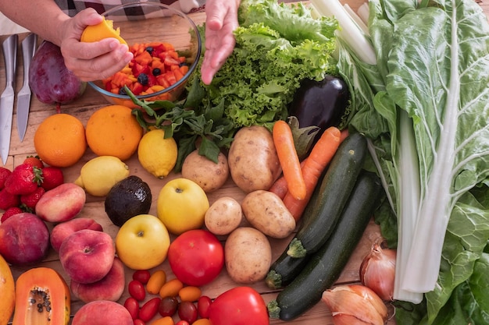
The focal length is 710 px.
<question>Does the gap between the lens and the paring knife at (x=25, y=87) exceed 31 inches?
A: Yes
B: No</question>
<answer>A</answer>
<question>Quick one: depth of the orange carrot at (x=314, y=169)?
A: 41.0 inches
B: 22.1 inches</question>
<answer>A</answer>
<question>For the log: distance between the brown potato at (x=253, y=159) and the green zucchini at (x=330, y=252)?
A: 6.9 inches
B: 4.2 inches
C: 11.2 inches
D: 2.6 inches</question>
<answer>A</answer>
